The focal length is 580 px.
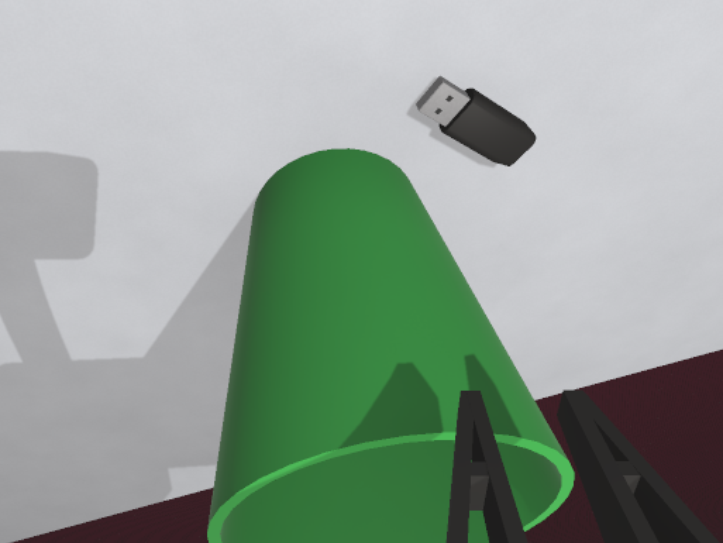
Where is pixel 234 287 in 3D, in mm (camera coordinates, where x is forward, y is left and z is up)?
(240, 54, -6)

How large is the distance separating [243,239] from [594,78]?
0.448ft

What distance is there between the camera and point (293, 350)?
135 millimetres

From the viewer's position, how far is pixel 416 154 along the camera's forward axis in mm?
204

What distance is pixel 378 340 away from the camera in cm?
13.0

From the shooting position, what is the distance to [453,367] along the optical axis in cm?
12.8

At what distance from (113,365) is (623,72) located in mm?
243

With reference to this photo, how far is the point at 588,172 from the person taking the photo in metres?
0.224

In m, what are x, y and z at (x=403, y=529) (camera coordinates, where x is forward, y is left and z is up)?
(0.183, -0.013, -0.079)

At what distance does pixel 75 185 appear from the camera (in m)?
0.190

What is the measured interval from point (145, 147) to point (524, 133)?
4.97 inches

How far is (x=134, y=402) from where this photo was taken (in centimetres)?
29.3

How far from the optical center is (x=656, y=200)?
0.793 feet

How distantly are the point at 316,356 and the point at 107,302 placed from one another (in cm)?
14.1

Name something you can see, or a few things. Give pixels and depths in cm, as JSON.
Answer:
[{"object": "cup", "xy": [358, 377], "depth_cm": 12.3}, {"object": "plug", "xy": [477, 121], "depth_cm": 18.7}]
